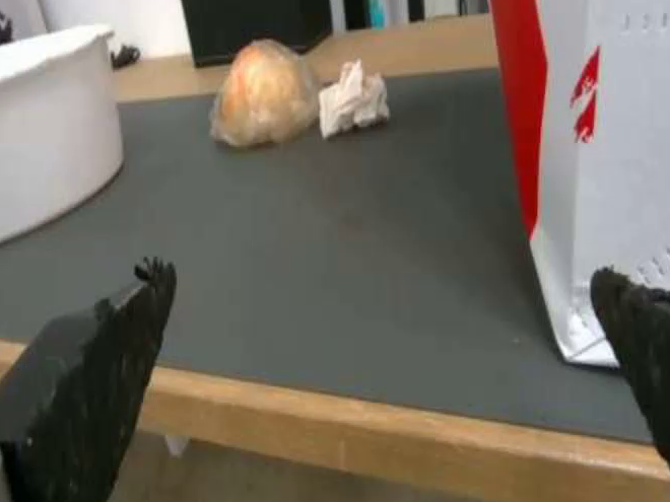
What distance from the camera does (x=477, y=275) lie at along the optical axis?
261 mm

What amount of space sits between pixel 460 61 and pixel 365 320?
14.79 inches

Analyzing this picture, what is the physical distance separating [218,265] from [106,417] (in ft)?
0.74

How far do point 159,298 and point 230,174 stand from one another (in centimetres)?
31.0

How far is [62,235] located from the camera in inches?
14.99

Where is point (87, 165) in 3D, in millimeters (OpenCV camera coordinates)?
(-204, -53, 412)

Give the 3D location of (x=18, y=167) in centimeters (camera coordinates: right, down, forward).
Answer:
(-23.4, -4.6, 36.9)

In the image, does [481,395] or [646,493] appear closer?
[646,493]

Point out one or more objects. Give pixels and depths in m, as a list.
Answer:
- tissue (352,98): 0.422 m
- ball (264,92): 0.433 m

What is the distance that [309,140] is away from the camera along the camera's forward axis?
43.9 centimetres

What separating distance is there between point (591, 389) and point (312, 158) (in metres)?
0.27

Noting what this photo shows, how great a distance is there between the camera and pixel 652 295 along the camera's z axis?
10.4 centimetres

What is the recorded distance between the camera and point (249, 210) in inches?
14.18

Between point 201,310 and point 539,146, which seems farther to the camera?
point 201,310

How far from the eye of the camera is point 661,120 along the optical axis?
15.8cm

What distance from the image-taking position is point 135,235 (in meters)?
0.36

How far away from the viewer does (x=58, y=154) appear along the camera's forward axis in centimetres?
38.6

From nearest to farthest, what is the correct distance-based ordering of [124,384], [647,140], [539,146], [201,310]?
[124,384] → [647,140] → [539,146] → [201,310]
